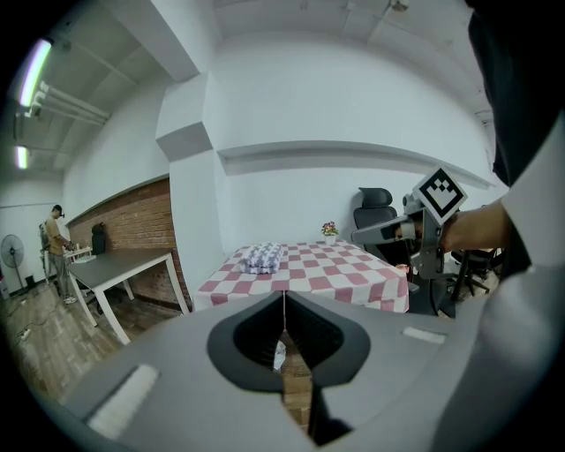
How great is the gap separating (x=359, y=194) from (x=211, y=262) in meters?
1.279

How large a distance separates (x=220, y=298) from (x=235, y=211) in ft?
2.440

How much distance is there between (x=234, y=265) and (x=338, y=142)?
41.74 inches

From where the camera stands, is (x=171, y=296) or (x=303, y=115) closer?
(x=303, y=115)

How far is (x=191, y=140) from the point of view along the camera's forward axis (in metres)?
0.708

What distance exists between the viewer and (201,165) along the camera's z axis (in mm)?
803

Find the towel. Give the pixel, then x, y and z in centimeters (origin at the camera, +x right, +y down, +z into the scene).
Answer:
(262, 257), at (-8.7, 14.2, 56.3)

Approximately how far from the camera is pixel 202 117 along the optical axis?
0.618 meters

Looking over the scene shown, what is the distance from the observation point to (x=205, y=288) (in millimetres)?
436

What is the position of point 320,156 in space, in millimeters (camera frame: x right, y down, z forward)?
(305, -545, 975)

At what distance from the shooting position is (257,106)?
77.5cm

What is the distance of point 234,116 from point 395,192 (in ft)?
4.902

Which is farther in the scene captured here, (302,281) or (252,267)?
(252,267)

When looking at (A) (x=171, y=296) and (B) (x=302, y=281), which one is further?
(A) (x=171, y=296)

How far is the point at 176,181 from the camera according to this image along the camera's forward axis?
81.9 centimetres

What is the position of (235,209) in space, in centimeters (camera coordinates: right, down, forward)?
(-37.8, -12.0, 102.2)

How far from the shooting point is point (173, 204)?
83.9 centimetres

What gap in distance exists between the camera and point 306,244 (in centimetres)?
93.1
